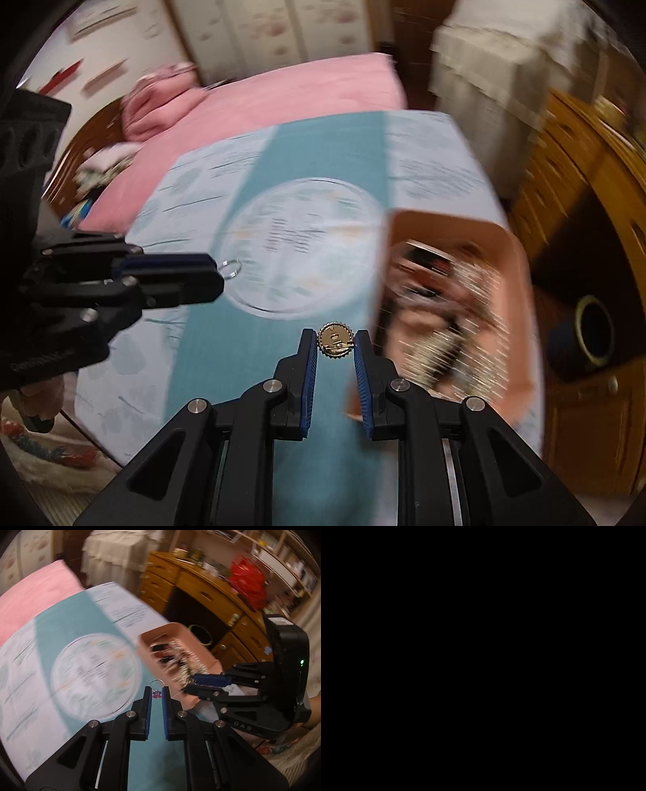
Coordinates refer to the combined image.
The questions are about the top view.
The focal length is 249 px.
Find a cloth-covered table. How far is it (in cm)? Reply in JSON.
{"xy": [242, 358], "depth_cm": 21.8}
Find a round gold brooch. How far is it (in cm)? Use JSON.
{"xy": [335, 343], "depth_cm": 12.7}
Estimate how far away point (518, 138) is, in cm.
71.2
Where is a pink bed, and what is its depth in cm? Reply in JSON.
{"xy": [262, 106], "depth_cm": 90.9}
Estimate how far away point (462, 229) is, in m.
0.209
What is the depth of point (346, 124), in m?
0.404
